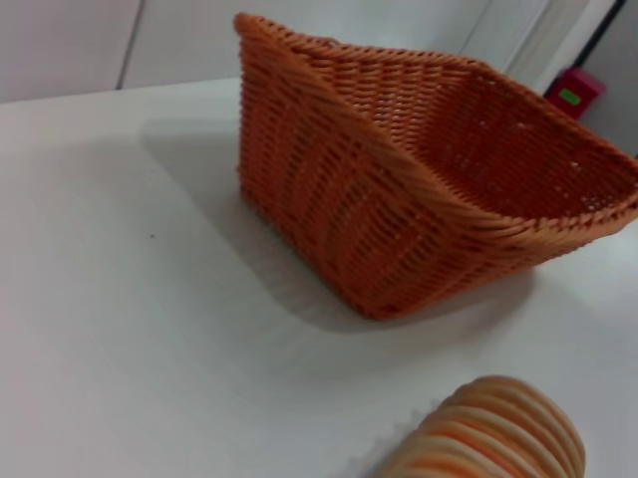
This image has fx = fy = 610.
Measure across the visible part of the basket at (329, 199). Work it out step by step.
Actual span ≈ 21.8 cm
Edge pixels: (240, 152), (622, 227)
Apparent span = √((622 - 240)² + (227 - 152)²) = 389 px
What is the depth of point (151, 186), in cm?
33.9
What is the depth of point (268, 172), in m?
0.33
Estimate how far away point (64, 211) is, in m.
0.29
